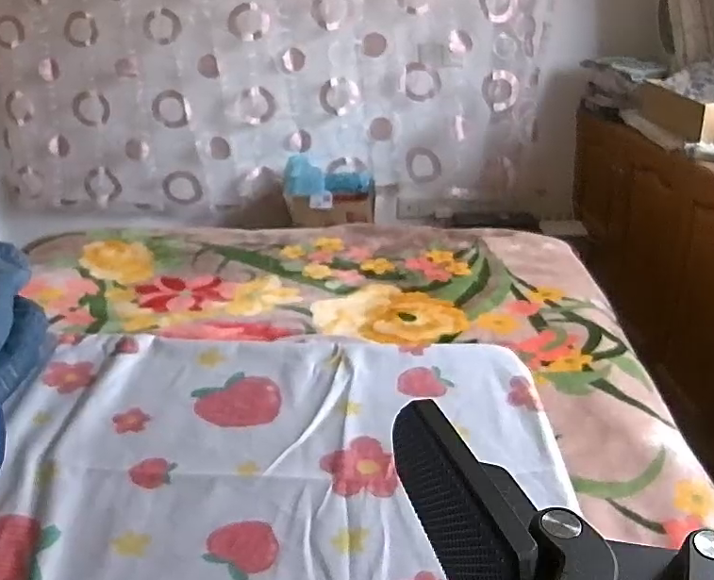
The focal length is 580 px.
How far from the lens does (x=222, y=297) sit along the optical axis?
1.232 metres

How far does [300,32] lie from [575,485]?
1720mm

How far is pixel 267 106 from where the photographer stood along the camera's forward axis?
201.1cm

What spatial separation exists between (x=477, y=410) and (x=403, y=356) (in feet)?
0.334

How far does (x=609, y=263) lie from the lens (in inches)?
77.44

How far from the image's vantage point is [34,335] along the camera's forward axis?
0.520 meters

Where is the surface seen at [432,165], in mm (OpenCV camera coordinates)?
(292, -452, 2123)

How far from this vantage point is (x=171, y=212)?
2145 mm

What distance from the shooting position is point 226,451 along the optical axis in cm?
44.4

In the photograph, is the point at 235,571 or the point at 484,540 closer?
the point at 484,540

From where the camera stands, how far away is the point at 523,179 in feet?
7.092

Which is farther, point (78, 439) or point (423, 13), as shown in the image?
point (423, 13)

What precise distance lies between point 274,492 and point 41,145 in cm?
207.6

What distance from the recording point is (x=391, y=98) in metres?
2.035

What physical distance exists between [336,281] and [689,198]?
105.5 centimetres

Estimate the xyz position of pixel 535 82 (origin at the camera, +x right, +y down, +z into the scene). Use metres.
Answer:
(0.703, -0.740, 2.012)

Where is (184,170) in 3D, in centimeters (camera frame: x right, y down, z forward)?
(-64.2, -45.2, 207.7)

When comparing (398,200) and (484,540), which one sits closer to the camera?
(484,540)

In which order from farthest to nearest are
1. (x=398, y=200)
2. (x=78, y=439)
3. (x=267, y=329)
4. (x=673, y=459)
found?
1. (x=398, y=200)
2. (x=267, y=329)
3. (x=673, y=459)
4. (x=78, y=439)

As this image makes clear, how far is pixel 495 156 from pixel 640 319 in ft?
2.647

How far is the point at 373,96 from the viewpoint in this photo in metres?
2.029

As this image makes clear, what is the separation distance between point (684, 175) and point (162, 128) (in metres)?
1.788

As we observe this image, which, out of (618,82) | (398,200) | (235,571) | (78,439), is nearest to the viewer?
(235,571)
